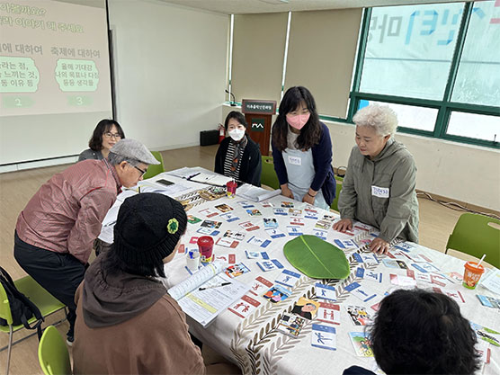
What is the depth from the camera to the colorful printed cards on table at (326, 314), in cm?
137.6
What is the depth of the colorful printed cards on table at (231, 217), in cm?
220.7
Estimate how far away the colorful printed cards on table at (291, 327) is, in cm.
130.4
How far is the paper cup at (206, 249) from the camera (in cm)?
166.4
